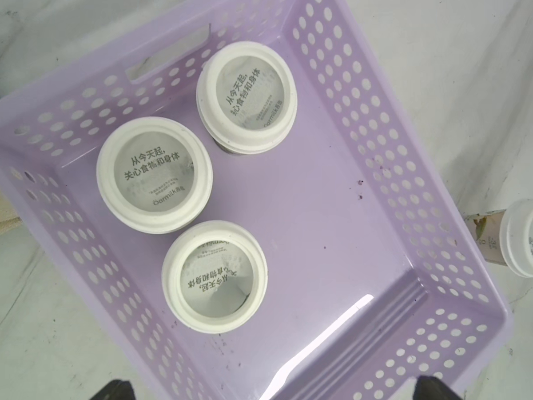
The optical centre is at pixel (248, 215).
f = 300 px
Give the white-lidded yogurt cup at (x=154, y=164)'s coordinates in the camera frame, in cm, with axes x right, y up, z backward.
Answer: [-6.9, 3.3, -18.9]
